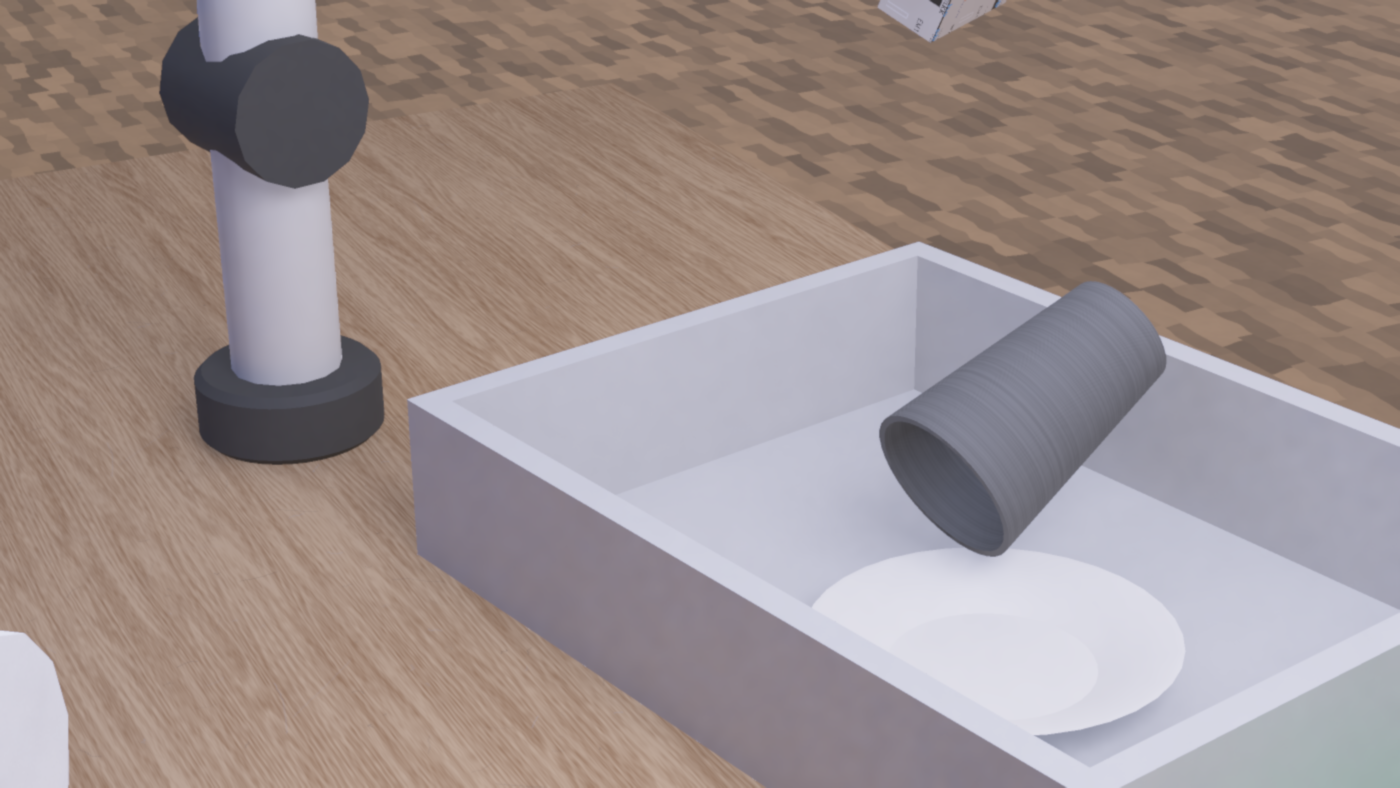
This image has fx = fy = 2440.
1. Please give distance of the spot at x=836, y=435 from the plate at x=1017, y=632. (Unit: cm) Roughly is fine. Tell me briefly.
Roughly 21 cm in a straight line.
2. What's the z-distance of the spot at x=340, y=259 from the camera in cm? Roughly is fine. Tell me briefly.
141 cm.
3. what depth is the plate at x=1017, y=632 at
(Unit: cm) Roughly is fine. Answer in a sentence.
The plate at x=1017, y=632 sits about 99 cm away.
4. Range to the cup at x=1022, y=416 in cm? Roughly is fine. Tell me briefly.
Maybe 99 cm.
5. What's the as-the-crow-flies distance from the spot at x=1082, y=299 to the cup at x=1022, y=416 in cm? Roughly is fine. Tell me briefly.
About 7 cm, straight-line.
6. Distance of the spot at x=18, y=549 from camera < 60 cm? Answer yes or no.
no
